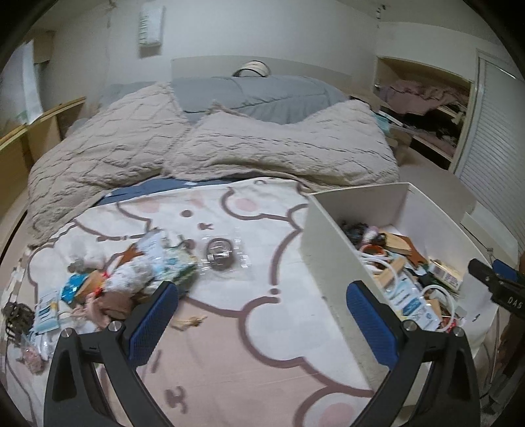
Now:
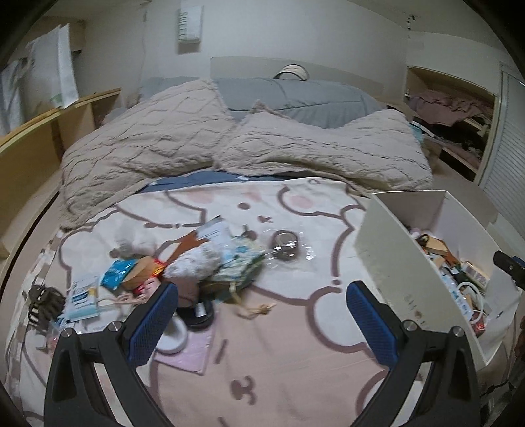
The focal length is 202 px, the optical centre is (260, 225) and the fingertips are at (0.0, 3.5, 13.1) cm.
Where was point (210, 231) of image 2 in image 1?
[148, 243]
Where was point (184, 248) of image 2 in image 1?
[124, 261]
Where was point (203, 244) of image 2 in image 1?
[134, 259]
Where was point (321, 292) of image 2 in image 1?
[255, 303]
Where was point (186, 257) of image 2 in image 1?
[118, 271]
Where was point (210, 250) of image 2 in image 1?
[137, 264]
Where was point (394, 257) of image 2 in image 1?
[334, 264]
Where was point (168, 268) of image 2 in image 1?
[105, 283]
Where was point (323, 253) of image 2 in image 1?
[262, 260]
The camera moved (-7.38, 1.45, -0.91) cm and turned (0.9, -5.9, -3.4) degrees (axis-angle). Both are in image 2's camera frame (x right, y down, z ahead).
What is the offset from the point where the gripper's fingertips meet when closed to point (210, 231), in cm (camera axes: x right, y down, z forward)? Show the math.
Same point in image 1: (148, 243)
Lens distortion: too large to triangulate
Estimated depth ≈ 31.6 cm
Right of the camera ≈ -8.0 cm
Down from the camera ≈ 1.0 cm
From the fingertips = (right, down, depth) - fingertips = (-8.0, 1.0, 31.6) - (0.0, 3.5, 13.1) = (-8.0, -2.5, 18.5) cm
Between the fingers? no
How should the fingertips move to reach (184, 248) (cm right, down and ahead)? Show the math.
Same point in image 1: (124, 261)
Lens distortion: too large to triangulate
Estimated depth ≈ 29.0 cm
Right of the camera ≈ -11.6 cm
Down from the camera ≈ 3.5 cm
From the fingertips = (right, down, depth) - fingertips = (-11.6, 3.5, 29.0) - (0.0, 3.5, 13.1) = (-11.6, 0.0, 15.9) cm
Between the fingers? no
